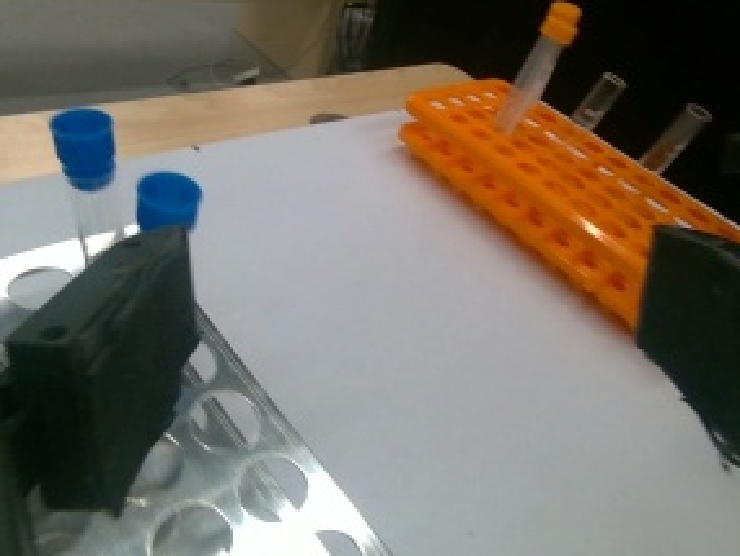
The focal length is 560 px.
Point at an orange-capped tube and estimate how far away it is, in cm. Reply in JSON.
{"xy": [562, 16], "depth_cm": 38.9}
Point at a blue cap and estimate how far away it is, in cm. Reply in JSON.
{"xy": [84, 122], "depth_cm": 15.0}
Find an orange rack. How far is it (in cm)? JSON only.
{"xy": [560, 187], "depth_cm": 36.9}
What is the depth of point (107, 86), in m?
1.684
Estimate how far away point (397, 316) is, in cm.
30.6
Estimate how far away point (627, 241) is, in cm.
33.6
